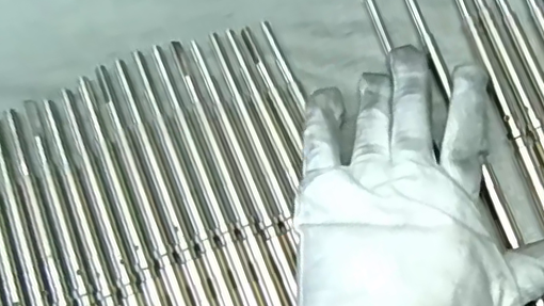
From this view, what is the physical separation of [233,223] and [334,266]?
74 mm

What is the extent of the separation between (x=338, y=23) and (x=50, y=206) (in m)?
0.167

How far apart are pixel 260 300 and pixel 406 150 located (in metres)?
0.094

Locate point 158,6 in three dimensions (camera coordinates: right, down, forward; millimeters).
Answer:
(-57, -76, 348)

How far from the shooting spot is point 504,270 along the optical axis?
24.1cm

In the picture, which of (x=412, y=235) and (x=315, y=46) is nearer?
(x=412, y=235)

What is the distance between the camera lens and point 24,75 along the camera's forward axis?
13.71 inches

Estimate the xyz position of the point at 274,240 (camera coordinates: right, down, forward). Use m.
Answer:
(0.002, 0.041, 0.290)

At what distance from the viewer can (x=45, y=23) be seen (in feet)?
1.172

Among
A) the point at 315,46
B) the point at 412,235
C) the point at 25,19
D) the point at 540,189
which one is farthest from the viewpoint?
the point at 25,19

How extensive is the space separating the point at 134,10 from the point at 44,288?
148mm

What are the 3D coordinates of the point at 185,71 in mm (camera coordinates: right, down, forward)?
(-41, -40, 330)

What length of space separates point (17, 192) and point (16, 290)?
0.047m

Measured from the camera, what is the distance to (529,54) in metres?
0.297

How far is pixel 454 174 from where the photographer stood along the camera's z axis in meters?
0.263

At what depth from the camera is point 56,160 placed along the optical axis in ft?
1.069

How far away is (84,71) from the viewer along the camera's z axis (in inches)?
13.46

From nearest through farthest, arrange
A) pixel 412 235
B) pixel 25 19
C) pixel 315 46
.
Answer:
pixel 412 235, pixel 315 46, pixel 25 19

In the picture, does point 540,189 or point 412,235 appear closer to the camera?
point 412,235

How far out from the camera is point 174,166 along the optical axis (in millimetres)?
312

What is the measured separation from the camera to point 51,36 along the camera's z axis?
0.354 metres

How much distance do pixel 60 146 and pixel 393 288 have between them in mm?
188
